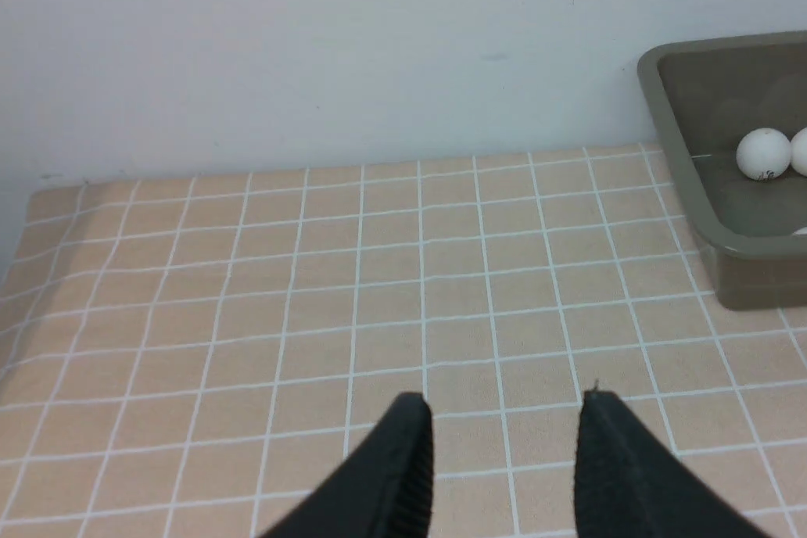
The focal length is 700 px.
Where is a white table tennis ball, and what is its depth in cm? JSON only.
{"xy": [763, 149], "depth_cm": 54.3}
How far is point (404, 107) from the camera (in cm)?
58.1
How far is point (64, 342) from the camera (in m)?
0.487
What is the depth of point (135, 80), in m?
0.551
